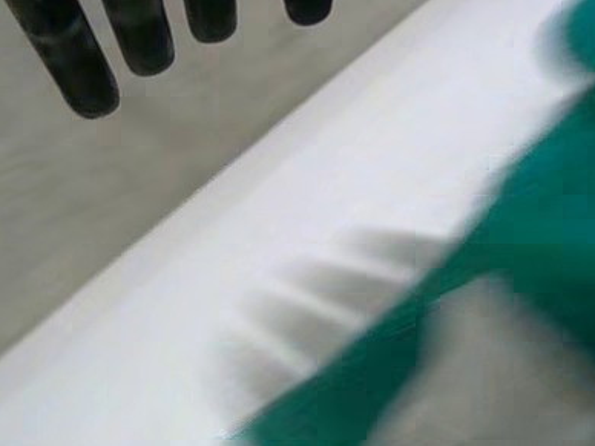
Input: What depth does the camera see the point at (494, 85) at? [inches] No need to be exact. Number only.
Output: 12
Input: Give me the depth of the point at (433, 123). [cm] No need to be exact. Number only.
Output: 33
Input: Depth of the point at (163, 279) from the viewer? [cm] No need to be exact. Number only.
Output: 41
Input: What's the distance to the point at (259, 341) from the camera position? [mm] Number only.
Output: 245
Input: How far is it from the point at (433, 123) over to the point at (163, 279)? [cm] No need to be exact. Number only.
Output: 20
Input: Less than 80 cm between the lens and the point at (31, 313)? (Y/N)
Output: Y
